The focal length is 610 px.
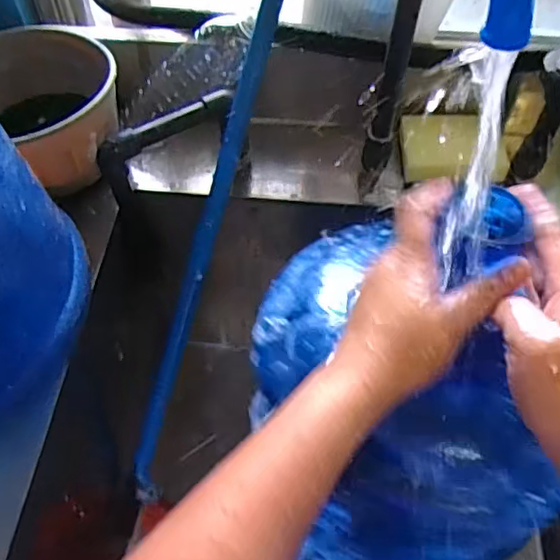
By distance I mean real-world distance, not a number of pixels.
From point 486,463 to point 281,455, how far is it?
0.140 metres

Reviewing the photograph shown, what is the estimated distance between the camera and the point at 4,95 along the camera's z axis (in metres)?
0.612

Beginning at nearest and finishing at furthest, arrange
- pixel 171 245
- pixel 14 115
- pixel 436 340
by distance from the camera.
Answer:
pixel 436 340, pixel 14 115, pixel 171 245

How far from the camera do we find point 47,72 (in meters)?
0.612

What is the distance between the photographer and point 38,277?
425mm

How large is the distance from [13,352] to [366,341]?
0.793 ft

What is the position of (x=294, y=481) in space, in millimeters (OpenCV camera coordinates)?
(7, 103, 318)

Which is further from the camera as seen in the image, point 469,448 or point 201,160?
point 201,160

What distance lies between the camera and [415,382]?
34.3 cm

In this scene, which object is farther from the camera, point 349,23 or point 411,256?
point 349,23

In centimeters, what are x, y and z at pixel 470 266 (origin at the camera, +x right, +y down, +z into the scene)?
(10.3, -0.8, 33.5)

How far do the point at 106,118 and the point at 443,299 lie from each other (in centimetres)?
37.9

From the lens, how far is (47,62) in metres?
0.607

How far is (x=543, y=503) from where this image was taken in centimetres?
38.7

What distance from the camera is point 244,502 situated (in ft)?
1.008

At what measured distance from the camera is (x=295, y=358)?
1.399 ft

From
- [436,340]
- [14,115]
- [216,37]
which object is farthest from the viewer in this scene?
[14,115]

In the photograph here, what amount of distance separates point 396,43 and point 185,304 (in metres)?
0.328

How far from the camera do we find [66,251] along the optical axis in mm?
468

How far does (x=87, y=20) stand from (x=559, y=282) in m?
0.636

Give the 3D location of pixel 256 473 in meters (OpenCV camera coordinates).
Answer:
(-0.012, 0.100, 0.319)

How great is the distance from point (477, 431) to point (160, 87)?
1.432 ft

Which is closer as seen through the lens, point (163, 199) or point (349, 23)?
point (349, 23)
